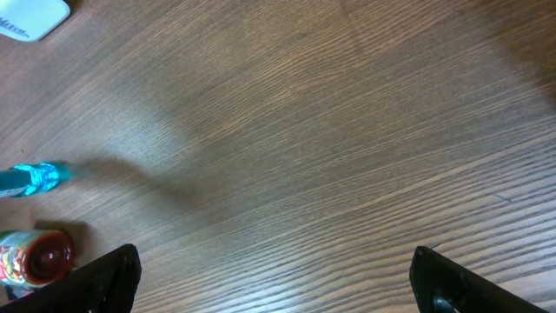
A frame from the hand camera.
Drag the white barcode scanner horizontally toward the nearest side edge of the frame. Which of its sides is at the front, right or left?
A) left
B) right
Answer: A
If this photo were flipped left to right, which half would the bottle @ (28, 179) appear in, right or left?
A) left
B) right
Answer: B
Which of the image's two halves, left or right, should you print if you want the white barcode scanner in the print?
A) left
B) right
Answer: A
